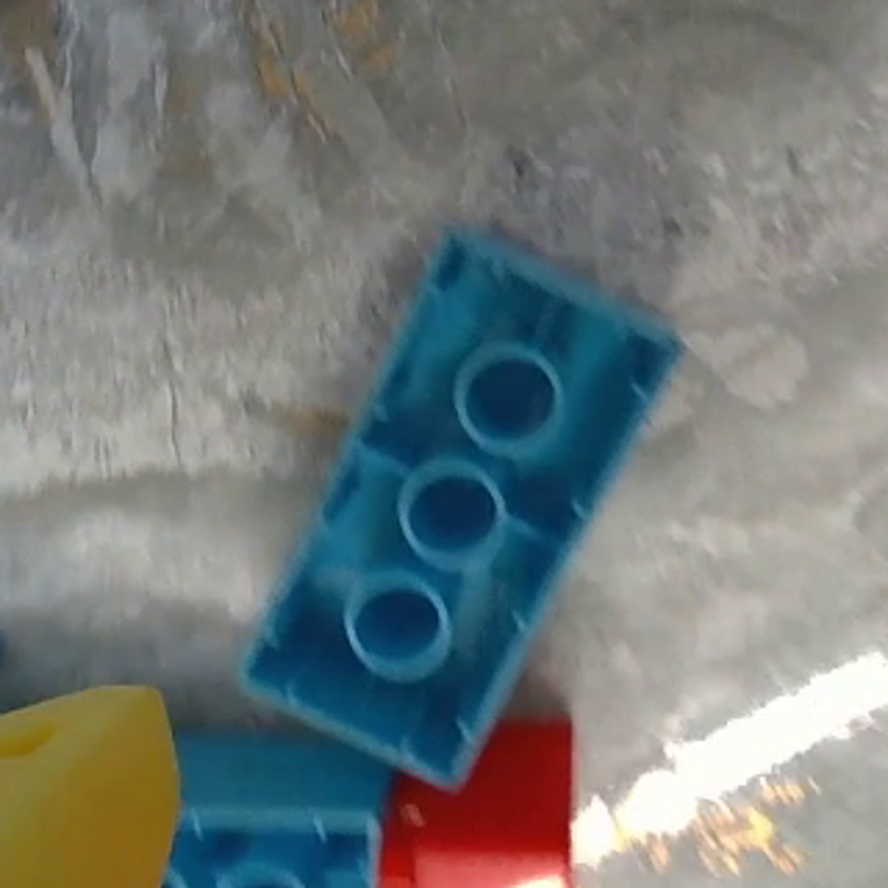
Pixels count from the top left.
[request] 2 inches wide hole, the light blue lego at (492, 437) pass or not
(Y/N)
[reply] Y
